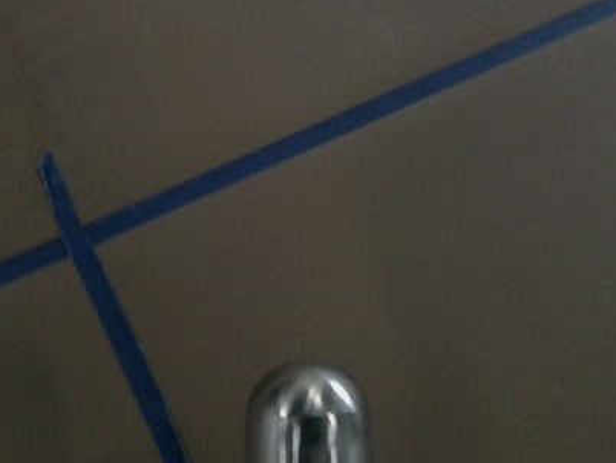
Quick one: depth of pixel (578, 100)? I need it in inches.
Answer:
12.6
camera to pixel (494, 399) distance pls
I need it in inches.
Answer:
11.0
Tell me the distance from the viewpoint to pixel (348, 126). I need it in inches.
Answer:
12.1
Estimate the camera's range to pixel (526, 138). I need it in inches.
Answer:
12.3
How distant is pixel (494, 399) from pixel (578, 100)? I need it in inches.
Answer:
5.4
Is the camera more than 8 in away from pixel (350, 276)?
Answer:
yes
